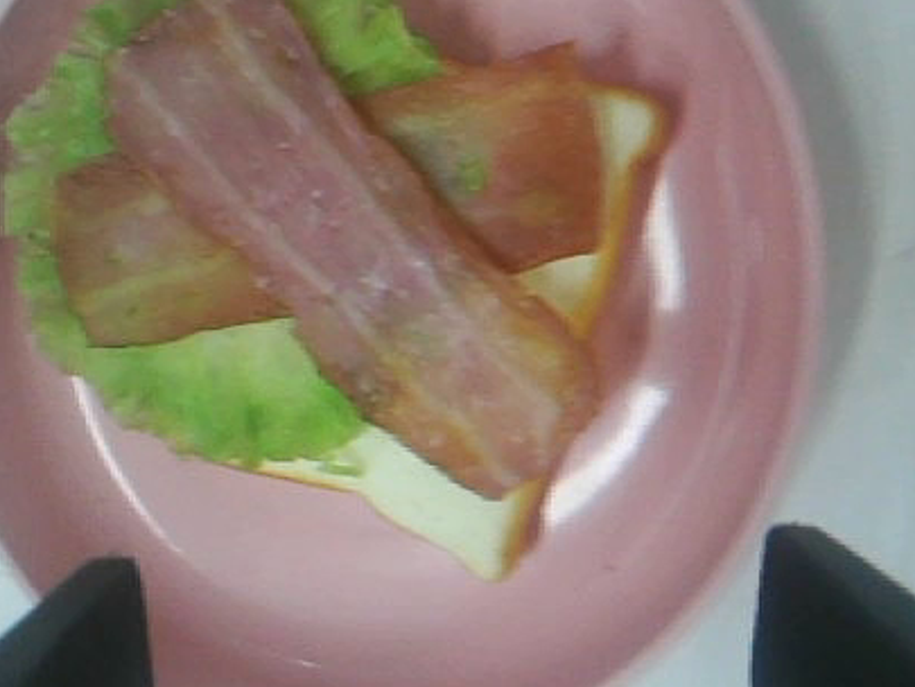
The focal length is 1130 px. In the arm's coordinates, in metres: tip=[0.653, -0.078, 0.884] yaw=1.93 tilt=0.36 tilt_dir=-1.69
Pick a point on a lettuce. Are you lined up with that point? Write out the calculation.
Lettuce: at (236, 394)
Going straight down, the gripper lands at: (601, 373)
Gap right in the picture: about -0.083 m
Gap up in the picture: about -0.011 m
Picture right, in the arm's axes = (cos(yaw), sin(yaw)) = (cos(1.93), sin(1.93)) = (-0.352, 0.936)
Picture up, in the arm's axes = (-sin(yaw), cos(yaw)) = (-0.936, -0.352)
Move = gap right * picture right + gap up * picture up = -0.083 * (-0.352, 0.936) + (-0.011) * (-0.936, -0.352) = (0.040, -0.074) m
Target = tip + move = (0.653, -0.078) + (0.040, -0.074) = (0.693, -0.152) m
Distance to move = sqrt(0.040^2 + (-0.074)^2) = 0.084 m
Lined up (within 0.02 m)? 0.084 >= 0.02, so no
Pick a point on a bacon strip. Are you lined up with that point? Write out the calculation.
Bacon strip: at (446, 353)
Going straight down, the gripper lands at: (601, 373)
Gap right in the picture: about -0.032 m
Gap up in the picture: about 0.003 m
Picture right, in the arm's axes = (cos(yaw), sin(yaw)) = (cos(1.93), sin(1.93)) = (-0.352, 0.936)
Picture up, in the arm's axes = (-sin(yaw), cos(yaw)) = (-0.936, -0.352)
Move = gap right * picture right + gap up * picture up = -0.032 * (-0.352, 0.936) + 0.003 * (-0.936, -0.352) = (0.008, -0.031) m
Target = tip + move = (0.653, -0.078) + (0.008, -0.031) = (0.661, -0.109) m
Distance to move = sqrt(0.008^2 + (-0.031)^2) = 0.032 m
Lined up (within 0.02 m)? 0.032 >= 0.02, so no
